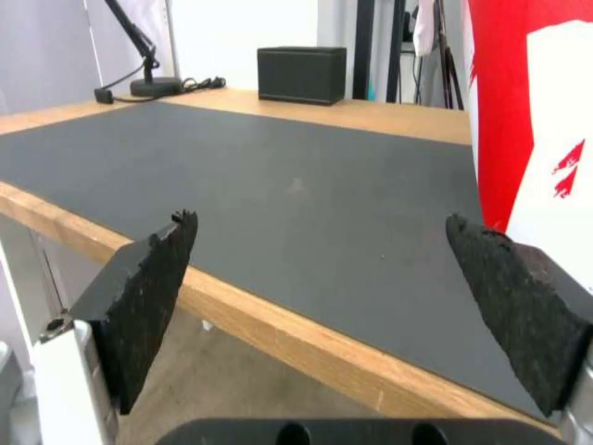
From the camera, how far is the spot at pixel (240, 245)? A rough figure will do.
The camera is 30 cm from the spot at pixel (240, 245).
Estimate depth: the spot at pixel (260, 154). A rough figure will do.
Its depth is about 48 cm.
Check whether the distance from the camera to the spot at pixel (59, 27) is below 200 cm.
yes
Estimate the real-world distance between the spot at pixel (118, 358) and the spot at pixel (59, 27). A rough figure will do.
Around 131 cm, point to point.
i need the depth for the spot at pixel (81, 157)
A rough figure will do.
Maybe 48 cm.
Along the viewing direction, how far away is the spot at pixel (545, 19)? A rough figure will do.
The depth is 16 cm.
